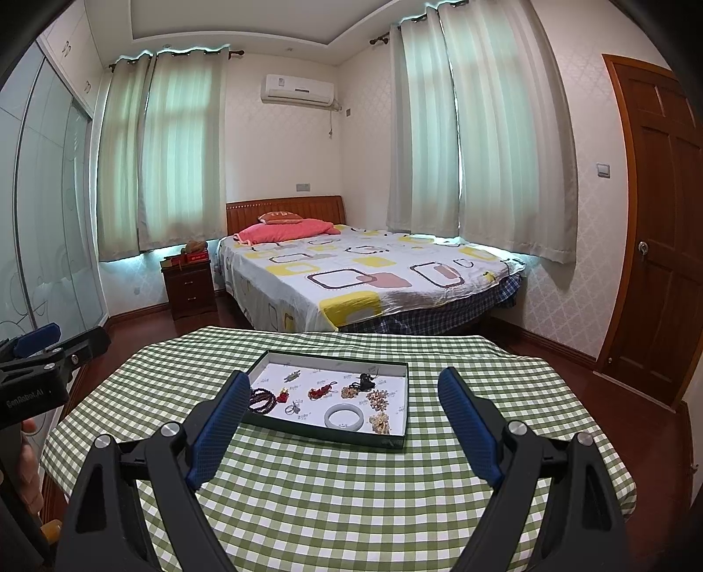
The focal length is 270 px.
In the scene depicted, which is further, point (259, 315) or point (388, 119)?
point (388, 119)

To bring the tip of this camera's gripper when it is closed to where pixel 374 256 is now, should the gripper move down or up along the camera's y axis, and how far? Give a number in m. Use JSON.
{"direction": "up", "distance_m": 0.288}

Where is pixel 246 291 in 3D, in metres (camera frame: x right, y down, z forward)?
(-0.575, -0.067, 1.552)

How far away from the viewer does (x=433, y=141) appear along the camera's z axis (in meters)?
1.74

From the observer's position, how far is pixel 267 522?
0.844ft

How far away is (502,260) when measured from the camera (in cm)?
148.9

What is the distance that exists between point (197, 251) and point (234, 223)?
20.34 inches

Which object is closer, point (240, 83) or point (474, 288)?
point (474, 288)

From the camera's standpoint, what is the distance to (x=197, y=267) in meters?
2.11

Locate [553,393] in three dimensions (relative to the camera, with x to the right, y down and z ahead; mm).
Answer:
(473, 203, 440)

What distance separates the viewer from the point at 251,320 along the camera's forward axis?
5.218 ft

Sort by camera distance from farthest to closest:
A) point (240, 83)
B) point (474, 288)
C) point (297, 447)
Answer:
point (240, 83) > point (474, 288) > point (297, 447)

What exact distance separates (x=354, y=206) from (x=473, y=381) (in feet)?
9.06

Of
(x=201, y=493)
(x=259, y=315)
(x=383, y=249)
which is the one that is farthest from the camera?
(x=383, y=249)

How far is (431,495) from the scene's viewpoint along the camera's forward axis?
29.1 centimetres

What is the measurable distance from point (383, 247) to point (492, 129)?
3.809 feet

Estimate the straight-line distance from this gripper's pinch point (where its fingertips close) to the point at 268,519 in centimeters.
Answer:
30.0

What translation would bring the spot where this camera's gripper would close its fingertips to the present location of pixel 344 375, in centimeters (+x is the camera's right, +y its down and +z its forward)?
(0.4, 12.4, 44.9)

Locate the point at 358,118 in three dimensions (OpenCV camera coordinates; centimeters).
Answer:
(18.2, -205.2, 249.2)

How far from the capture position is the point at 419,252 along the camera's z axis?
159.3cm

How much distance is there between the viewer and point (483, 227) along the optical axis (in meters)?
1.62

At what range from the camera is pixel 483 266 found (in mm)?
1393

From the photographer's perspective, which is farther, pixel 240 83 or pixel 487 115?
pixel 240 83

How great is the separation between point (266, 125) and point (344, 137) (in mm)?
942

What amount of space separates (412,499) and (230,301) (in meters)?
2.52

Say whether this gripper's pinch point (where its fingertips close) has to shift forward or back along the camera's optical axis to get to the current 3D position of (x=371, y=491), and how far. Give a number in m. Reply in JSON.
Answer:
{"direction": "forward", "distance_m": 0.181}

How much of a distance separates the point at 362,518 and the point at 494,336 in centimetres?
173.9
